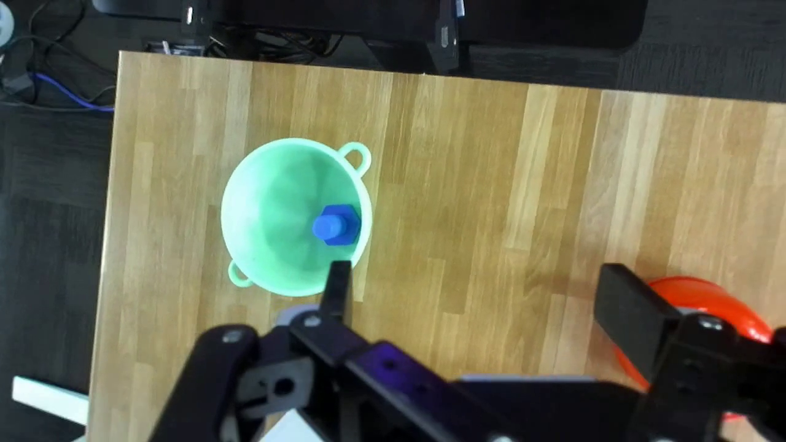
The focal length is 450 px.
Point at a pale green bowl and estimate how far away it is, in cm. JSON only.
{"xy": [270, 203], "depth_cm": 49.6}
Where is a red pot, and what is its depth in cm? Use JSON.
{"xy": [706, 295], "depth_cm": 36.5}
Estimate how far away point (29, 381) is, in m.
1.474
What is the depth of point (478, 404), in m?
0.078
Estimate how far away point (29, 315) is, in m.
1.520
